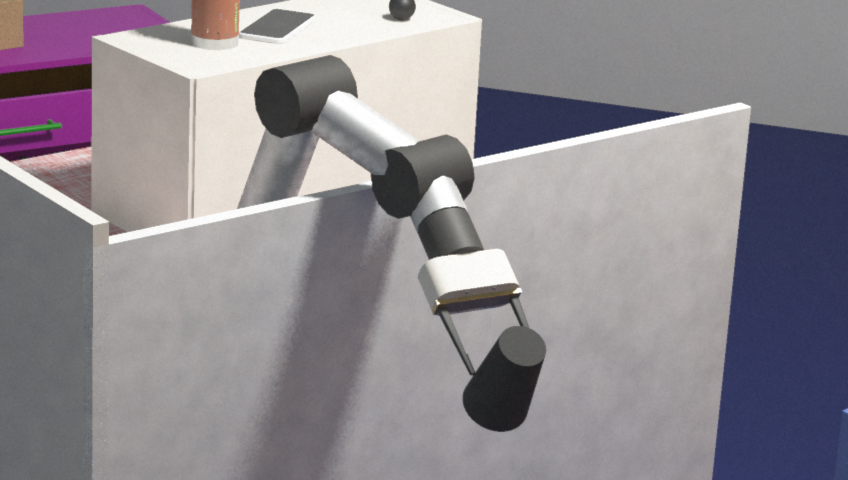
The Euclidean distance from pixel 430,186 to the cup located at 506,380 measures 0.3 meters.
In this photo, of the cup located at 506,380 and the phone located at 277,26, the one closer to the camera is the cup.
Pixel 661,4 and pixel 523,399 differ in depth, and the closer of them is pixel 523,399.
